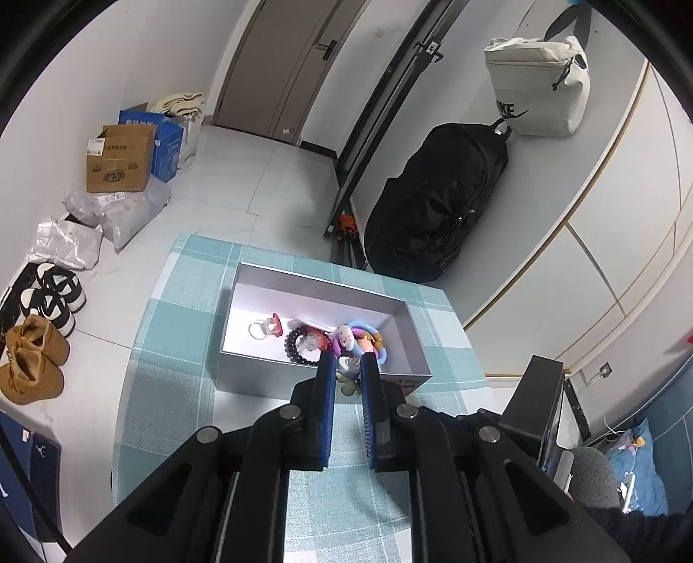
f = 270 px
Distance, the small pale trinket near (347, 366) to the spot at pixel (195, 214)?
approx. 111.7 centimetres
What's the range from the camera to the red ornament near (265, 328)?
approx. 25.3 centimetres
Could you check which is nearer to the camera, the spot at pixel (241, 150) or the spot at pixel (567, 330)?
the spot at pixel (567, 330)
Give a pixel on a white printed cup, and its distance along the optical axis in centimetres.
I can't find the white printed cup in this picture.
